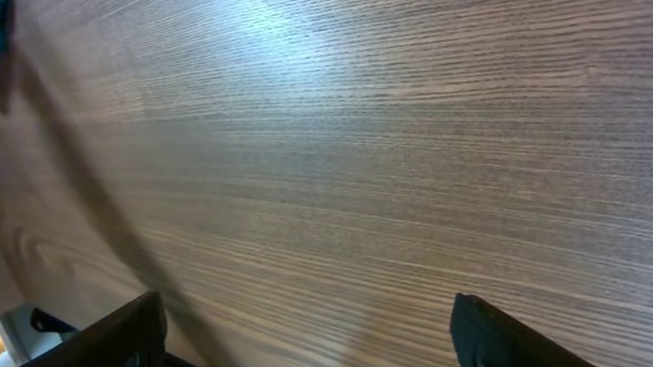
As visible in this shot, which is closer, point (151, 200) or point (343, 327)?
point (343, 327)

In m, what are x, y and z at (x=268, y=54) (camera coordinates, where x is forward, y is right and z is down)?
(0.266, -0.044, -0.097)

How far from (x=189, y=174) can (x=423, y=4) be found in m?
0.266

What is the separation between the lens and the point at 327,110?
25.9 cm

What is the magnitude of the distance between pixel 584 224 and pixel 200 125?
300mm

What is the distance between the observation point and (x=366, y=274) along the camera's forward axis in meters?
0.293

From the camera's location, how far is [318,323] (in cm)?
34.3

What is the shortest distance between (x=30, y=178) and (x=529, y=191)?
695 mm

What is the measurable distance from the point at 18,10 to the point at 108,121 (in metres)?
0.184

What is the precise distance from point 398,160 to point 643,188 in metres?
0.130

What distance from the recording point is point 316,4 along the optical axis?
0.235 meters

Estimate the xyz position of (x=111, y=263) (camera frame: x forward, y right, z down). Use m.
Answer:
(0.519, -0.320, 0.119)

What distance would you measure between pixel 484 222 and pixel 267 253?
19.8 cm

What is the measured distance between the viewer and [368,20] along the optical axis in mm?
222

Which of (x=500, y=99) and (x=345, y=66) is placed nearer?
(x=500, y=99)

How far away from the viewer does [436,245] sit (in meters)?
0.254

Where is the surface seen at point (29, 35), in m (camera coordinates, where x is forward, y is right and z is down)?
(0.419, -0.364, -0.181)

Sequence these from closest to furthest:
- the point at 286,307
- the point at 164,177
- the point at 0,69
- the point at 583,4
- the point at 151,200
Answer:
the point at 583,4
the point at 286,307
the point at 164,177
the point at 151,200
the point at 0,69

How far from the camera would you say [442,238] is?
9.87 inches

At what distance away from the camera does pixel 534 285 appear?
231 millimetres

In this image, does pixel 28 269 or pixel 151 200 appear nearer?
pixel 151 200

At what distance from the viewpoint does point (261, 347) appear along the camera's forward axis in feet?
1.325

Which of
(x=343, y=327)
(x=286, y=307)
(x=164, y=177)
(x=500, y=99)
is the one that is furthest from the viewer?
(x=164, y=177)
